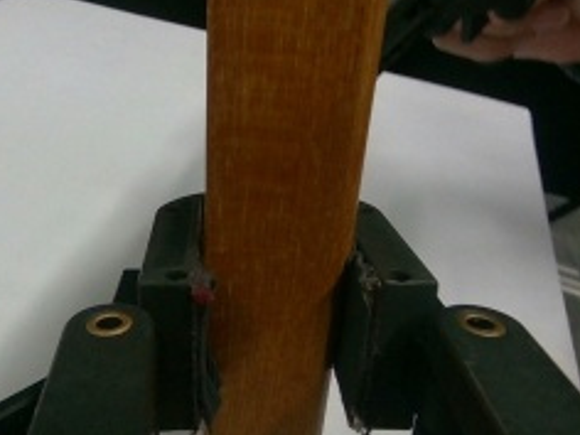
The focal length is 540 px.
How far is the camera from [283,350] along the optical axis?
0.09 m

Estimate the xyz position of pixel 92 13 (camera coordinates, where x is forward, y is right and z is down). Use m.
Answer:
(0.502, -0.194, -0.200)

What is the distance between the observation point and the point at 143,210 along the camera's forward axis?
11.56 inches

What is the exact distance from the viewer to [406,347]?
0.08 metres

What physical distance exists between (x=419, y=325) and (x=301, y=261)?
19mm

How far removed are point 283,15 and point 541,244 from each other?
31.1 cm

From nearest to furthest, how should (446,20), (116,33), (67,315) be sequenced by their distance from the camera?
1. (446,20)
2. (67,315)
3. (116,33)

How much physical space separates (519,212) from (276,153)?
0.32 m

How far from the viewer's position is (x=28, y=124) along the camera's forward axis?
336 mm

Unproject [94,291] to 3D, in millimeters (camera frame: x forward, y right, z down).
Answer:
(243, -93, 35)

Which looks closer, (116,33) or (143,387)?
(143,387)

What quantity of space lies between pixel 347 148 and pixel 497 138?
1.287ft

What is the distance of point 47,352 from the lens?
21.2 cm

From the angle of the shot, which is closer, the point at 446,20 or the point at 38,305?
the point at 446,20

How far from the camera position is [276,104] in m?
0.07

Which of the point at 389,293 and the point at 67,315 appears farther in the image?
the point at 67,315

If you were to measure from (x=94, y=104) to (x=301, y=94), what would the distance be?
13.34 inches

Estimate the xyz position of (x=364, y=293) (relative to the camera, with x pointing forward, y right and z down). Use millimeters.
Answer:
(80, 11, 11)

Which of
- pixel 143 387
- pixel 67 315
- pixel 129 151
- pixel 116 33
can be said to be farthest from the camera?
pixel 116 33

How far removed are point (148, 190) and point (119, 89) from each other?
0.416ft

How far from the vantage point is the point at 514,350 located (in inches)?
2.81

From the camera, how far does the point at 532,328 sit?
282 mm

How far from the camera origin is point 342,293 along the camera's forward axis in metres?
0.09
